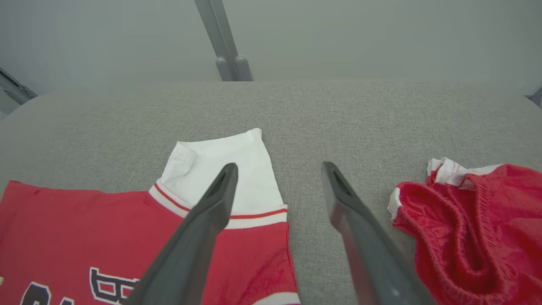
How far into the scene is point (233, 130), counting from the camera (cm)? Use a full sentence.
In this image, the depth of point (233, 130) is roughly 29.8 cm.

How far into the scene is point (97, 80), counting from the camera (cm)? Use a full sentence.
In this image, the depth of point (97, 80) is roughly 82.5 cm.

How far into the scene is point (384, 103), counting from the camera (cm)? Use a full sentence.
In this image, the depth of point (384, 103) is roughly 29.9 cm.

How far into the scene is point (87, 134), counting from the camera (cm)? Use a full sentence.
In this image, the depth of point (87, 134) is roughly 34.4 cm.

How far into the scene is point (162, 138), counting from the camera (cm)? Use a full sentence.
In this image, the depth of point (162, 138) is roughly 30.7 cm.

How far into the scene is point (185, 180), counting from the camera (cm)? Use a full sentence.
In this image, the depth of point (185, 180) is roughly 24.9 cm.

